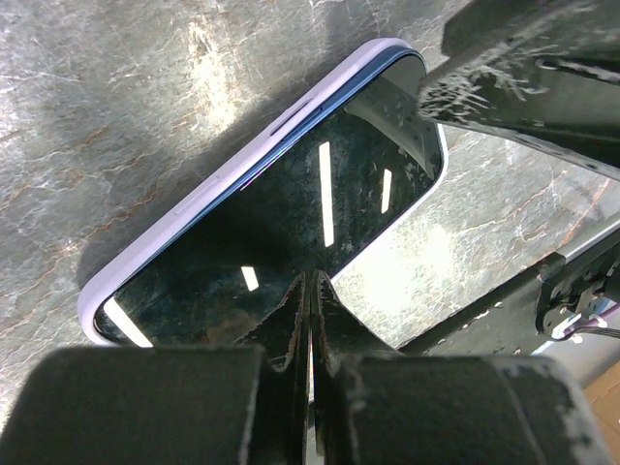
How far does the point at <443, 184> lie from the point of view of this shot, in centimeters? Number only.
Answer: 19.9
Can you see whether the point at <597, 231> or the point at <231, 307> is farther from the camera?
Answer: point at <597, 231>
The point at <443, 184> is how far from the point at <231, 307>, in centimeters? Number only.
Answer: 12.5
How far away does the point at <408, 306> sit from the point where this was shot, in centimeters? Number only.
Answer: 23.6
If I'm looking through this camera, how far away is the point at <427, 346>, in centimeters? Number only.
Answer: 27.1
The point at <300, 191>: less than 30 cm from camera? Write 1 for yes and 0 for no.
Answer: 1
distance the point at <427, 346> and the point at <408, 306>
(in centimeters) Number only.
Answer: 5.5
